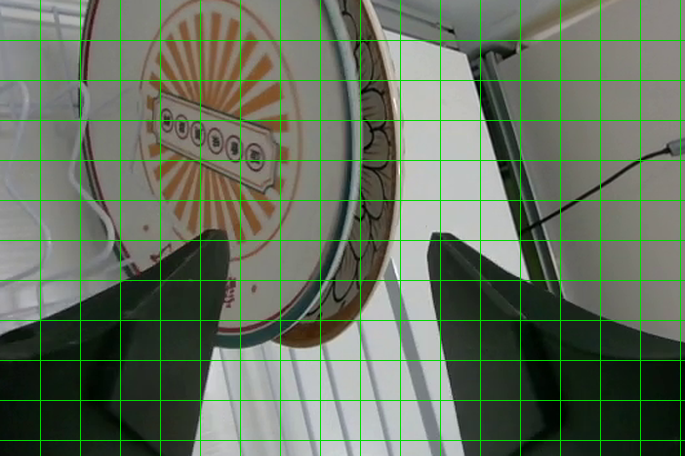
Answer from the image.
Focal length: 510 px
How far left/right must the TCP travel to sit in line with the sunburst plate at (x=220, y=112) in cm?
Left: 4.8 cm

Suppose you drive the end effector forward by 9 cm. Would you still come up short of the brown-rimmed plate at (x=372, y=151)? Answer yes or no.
No

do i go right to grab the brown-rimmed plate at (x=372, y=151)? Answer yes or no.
Yes

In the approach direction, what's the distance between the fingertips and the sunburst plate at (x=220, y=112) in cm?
Approx. 9.2 cm

